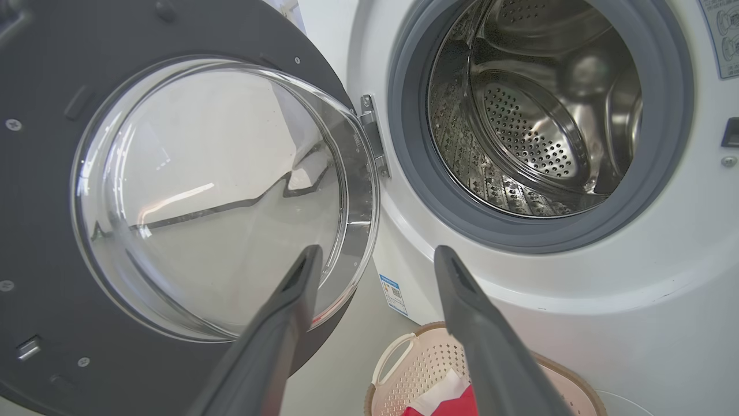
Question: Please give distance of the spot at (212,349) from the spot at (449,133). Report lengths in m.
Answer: Roughly 0.550 m.

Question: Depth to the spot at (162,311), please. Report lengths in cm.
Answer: Estimated at 22.9 cm.

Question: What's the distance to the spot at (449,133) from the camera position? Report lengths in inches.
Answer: Looks like 23.7 in.

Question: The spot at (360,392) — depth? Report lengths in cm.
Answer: Roughly 52.6 cm.

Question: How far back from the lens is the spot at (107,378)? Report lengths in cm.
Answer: The camera is 19.6 cm from the spot at (107,378).

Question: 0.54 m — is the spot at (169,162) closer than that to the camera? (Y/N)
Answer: Y

